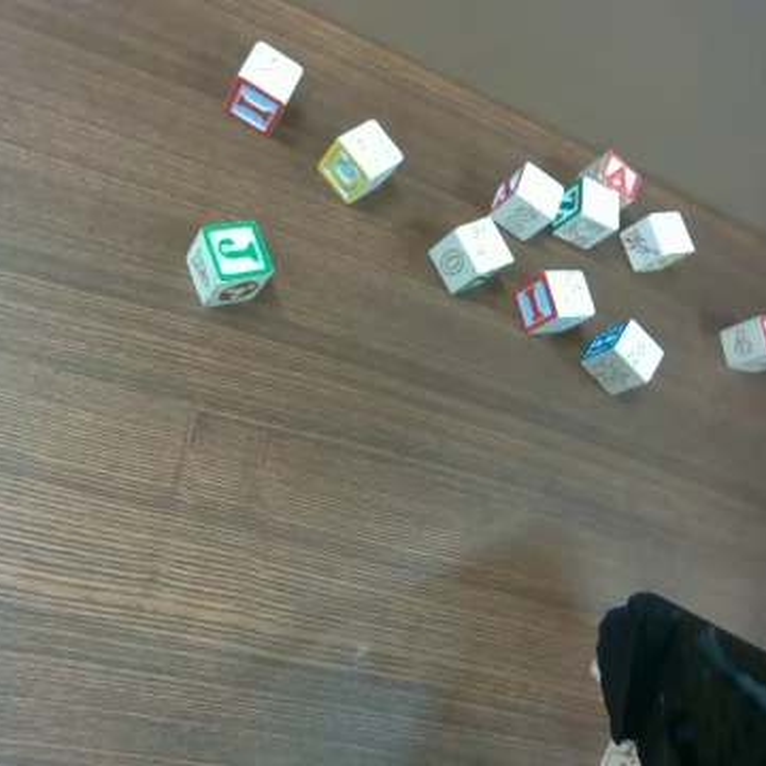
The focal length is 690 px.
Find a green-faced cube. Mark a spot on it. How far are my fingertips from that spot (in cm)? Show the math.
Where the fingertips would meet: at (283, 628), depth ≈ 9.5 cm
Green-faced cube: at (230, 254), depth ≈ 32.9 cm
Forward = object depth − fingertip depth = 32.9 − 9.5 = 23.4 cm
Right of the fingertips ≈ -2.8 cm
Down from the fingertips ≈ -9.6 cm
Straight-line distance = √(forward² + right² + down²) = √(23.4² + (-2.8)² + (-9.6)²) = 25.4 cm
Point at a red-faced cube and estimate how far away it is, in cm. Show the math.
Pixel: (269, 77)
Edges: (246, 122), (280, 53)
Apparent span = √((280 − 246)² + (122 − 53)²) = 77 px
Physical span ≈ 4.0 cm
Distance from the camera = focal length × physical span / apparent span = 690 × 4.0 / 77 = 35.8 cm
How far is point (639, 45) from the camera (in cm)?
42.6
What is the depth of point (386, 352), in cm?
38.2
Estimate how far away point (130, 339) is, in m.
0.330
